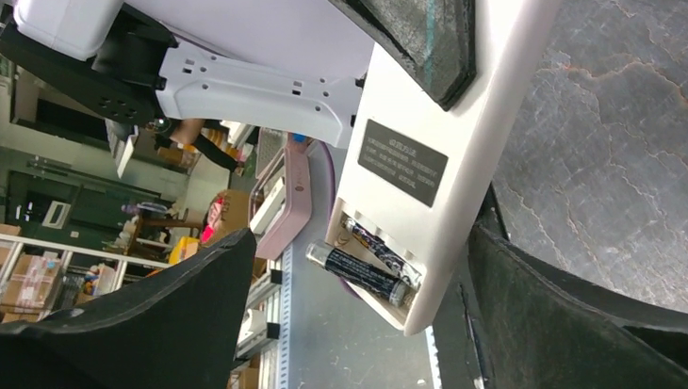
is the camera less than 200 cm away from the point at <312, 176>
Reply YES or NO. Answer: YES
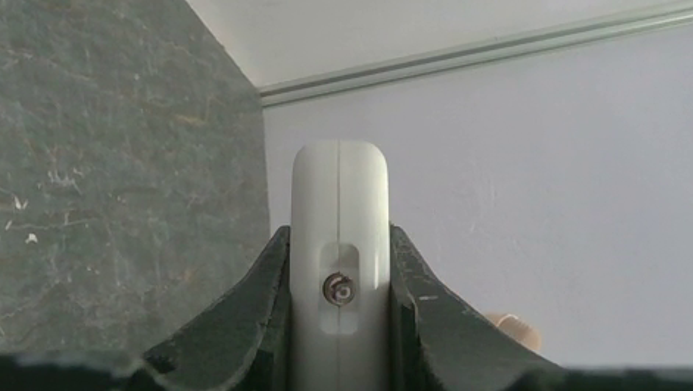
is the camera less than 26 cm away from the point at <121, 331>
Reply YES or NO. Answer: NO
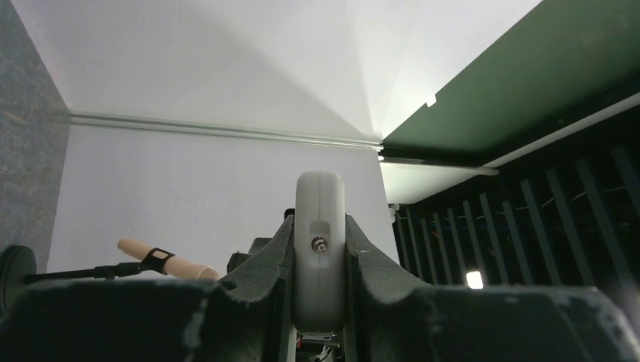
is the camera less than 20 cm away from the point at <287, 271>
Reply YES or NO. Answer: YES
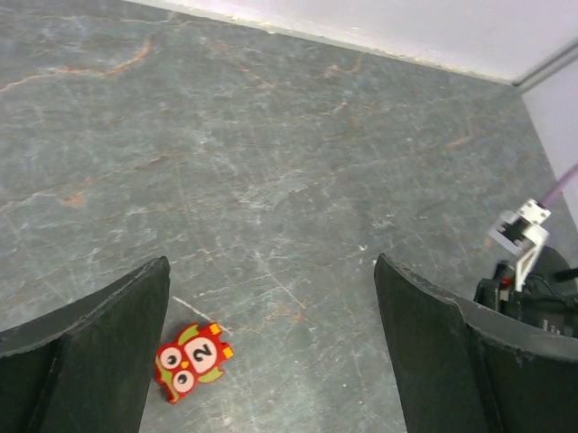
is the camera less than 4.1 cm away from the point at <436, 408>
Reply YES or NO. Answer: NO
